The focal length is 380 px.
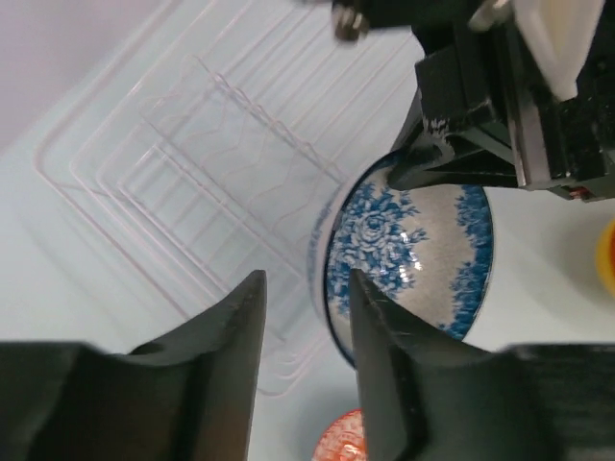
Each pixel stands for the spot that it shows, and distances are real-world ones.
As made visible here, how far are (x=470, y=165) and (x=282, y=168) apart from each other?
0.893 ft

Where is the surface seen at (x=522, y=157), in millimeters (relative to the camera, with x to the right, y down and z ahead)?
(66, -23, 117)

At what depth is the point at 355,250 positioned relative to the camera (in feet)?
0.69

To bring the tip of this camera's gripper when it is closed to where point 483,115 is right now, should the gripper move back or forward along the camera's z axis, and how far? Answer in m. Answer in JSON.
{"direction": "back", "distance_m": 0.034}

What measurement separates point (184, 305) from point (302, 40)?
1.103 feet

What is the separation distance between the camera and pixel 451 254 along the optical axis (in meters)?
0.22

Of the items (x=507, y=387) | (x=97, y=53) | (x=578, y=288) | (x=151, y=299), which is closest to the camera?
(x=507, y=387)

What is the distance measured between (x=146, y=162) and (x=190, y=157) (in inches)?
2.18

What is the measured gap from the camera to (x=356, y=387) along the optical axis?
36.3cm

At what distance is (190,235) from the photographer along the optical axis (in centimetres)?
41.5

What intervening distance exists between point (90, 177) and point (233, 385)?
0.45 metres

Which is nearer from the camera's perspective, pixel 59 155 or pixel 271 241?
pixel 271 241

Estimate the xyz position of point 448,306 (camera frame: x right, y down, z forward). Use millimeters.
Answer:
(78, 44, 213)

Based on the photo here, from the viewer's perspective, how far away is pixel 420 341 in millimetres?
76

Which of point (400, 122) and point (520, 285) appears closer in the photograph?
point (520, 285)

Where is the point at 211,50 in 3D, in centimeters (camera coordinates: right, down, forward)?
(-12.5, -22.3, 45.3)

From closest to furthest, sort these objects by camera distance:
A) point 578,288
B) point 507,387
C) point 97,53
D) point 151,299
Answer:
point 507,387 → point 578,288 → point 151,299 → point 97,53

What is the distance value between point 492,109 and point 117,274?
16.56 inches

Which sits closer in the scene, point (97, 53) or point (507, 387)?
point (507, 387)

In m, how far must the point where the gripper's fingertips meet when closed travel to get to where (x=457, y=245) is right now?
0.11

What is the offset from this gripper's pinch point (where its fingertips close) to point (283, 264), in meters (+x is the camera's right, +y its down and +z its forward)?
(-0.029, 0.018, 0.247)

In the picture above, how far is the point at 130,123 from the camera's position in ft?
1.47

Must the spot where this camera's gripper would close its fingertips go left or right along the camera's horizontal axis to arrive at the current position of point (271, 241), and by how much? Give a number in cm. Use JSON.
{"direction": "left", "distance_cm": 4.3}

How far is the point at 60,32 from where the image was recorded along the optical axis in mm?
419

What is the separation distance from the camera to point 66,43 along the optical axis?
0.43m

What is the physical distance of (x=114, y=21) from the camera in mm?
453

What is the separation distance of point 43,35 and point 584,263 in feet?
2.04
